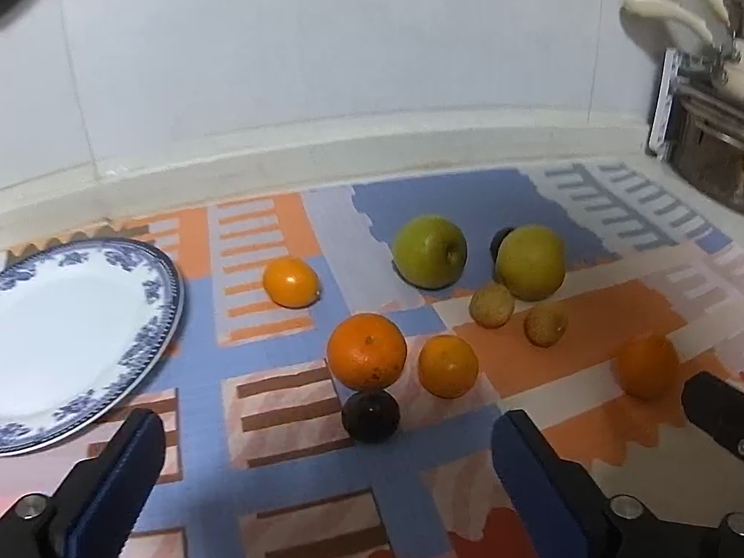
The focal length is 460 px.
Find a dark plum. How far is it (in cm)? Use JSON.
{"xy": [371, 415], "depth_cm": 20.4}
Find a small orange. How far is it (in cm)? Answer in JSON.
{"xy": [291, 282], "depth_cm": 28.2}
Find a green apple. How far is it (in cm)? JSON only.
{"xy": [430, 251], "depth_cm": 28.0}
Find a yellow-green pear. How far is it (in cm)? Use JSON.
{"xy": [530, 262], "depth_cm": 26.6}
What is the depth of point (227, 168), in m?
0.414
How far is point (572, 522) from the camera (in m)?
0.065
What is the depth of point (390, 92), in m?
0.422
